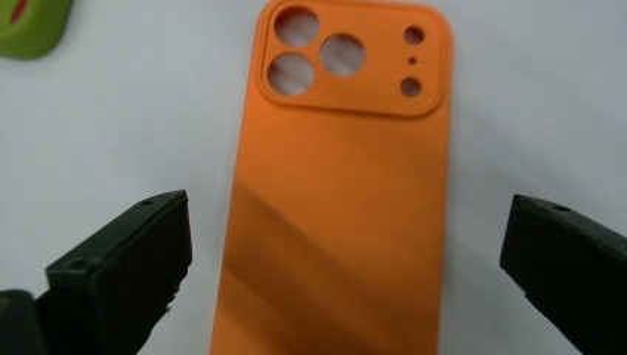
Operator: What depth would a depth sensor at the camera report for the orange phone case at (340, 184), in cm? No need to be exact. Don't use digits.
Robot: eleven centimetres
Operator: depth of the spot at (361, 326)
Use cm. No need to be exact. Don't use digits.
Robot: eleven centimetres
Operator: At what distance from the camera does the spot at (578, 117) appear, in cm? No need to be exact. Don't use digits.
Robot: twelve centimetres
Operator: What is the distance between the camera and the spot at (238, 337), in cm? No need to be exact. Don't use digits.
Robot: eleven centimetres
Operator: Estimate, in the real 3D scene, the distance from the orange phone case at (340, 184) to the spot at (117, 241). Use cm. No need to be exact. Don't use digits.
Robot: seven centimetres
